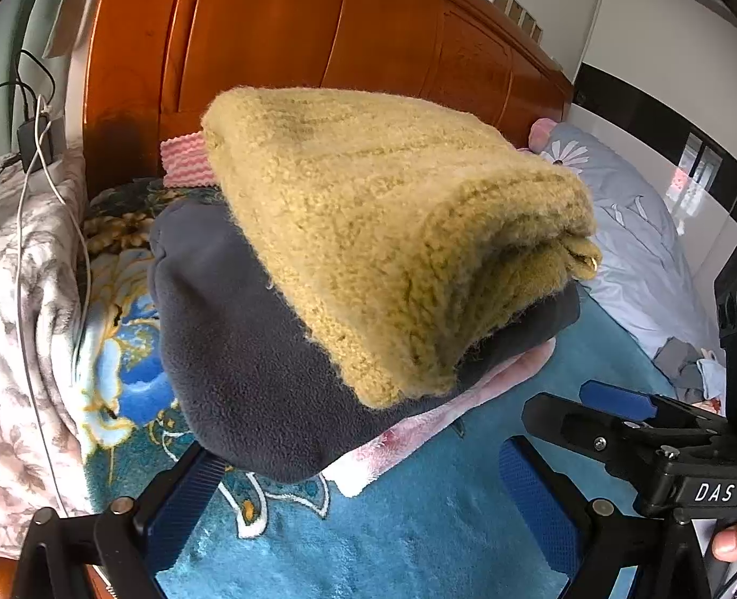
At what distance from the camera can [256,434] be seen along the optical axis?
0.09 metres

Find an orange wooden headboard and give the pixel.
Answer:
(299, 42)

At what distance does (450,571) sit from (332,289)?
0.18 m

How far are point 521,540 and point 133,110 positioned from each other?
698mm

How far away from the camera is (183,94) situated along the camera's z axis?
0.40 m

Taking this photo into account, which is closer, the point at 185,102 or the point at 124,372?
the point at 124,372

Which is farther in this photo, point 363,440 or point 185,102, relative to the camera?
point 185,102

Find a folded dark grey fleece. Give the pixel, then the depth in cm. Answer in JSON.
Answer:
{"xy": [246, 364], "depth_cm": 10.4}

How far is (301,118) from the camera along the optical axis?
137 mm

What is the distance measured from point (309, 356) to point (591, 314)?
1.781 feet

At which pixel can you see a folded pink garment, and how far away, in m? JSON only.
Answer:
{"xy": [407, 433], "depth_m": 0.176}

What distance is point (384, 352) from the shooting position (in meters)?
0.07

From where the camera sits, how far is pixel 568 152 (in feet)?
2.88

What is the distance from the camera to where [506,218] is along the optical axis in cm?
7.2

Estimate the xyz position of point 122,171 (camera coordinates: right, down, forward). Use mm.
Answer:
(-405, -230, 409)

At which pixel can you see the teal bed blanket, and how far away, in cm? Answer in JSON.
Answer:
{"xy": [407, 551], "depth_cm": 14.8}

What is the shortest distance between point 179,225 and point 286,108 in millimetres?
109

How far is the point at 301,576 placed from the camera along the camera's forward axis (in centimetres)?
12.5

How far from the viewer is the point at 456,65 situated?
67.8 cm

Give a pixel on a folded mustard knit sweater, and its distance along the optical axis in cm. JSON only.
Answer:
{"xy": [381, 229], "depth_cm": 6.9}

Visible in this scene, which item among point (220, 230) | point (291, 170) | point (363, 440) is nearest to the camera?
point (291, 170)

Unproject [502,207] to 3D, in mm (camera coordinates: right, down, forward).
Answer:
(31, -22, 69)
